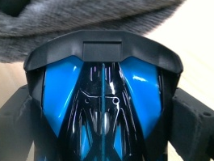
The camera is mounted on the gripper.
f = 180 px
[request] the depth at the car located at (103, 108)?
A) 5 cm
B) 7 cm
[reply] B) 7 cm
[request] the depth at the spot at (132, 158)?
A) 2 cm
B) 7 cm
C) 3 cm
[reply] B) 7 cm
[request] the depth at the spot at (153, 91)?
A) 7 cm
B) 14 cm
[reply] A) 7 cm
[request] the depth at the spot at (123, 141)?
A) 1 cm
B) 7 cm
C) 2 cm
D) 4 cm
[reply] B) 7 cm
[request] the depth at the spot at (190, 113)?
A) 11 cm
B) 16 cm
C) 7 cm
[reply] C) 7 cm
